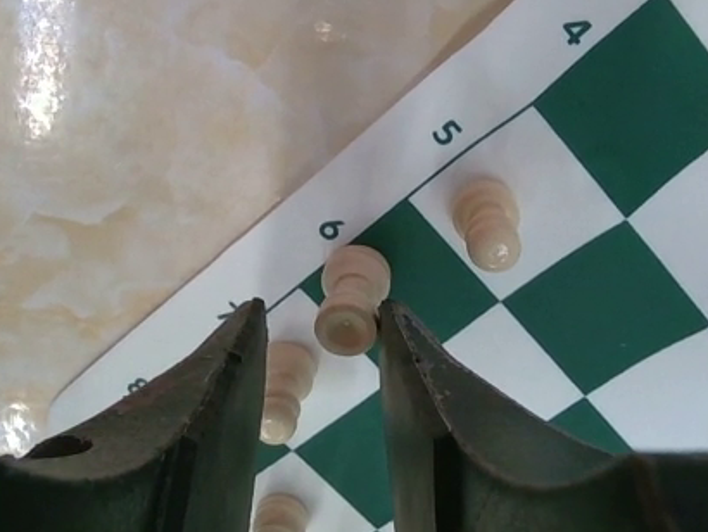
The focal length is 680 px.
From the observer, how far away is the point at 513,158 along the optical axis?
161 millimetres

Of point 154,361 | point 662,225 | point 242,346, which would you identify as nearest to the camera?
point 242,346

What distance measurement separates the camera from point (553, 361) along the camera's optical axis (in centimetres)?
18.2

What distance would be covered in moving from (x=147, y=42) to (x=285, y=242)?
0.194 feet

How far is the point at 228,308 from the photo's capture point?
18.1cm

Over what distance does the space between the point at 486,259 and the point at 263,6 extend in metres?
0.077

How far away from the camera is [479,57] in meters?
0.153

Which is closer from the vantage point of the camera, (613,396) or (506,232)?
(506,232)

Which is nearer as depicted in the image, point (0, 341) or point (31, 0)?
point (31, 0)

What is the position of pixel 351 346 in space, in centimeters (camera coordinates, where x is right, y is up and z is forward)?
(-0.1, -1.7, 14.9)

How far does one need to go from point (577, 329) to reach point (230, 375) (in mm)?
109

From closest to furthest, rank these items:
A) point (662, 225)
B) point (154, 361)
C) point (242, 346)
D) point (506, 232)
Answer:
point (242, 346)
point (506, 232)
point (662, 225)
point (154, 361)

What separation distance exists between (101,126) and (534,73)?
0.347ft

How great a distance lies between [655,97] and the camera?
154mm

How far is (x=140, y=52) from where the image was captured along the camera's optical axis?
158mm

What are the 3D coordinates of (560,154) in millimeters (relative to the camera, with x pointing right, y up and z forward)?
(49, 27, 160)

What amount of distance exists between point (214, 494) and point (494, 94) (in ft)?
0.366

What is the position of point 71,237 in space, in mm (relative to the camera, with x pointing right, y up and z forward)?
(-75, 8, 178)

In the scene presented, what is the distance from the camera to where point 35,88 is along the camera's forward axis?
16.3 cm

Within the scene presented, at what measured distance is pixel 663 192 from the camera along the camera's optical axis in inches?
6.40

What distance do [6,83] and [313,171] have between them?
0.080 metres

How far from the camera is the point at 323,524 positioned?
208 mm

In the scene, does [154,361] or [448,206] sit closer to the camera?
[448,206]
